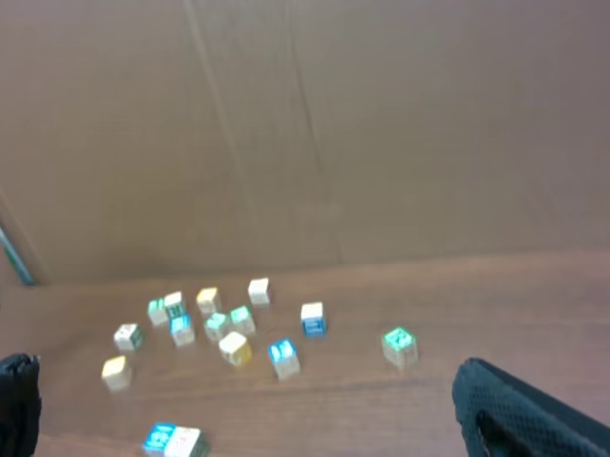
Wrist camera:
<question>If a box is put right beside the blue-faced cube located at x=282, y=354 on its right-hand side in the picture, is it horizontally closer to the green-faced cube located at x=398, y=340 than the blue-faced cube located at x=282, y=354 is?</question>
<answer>Yes.</answer>
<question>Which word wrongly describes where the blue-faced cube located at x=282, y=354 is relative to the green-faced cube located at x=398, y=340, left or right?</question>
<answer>Right.</answer>
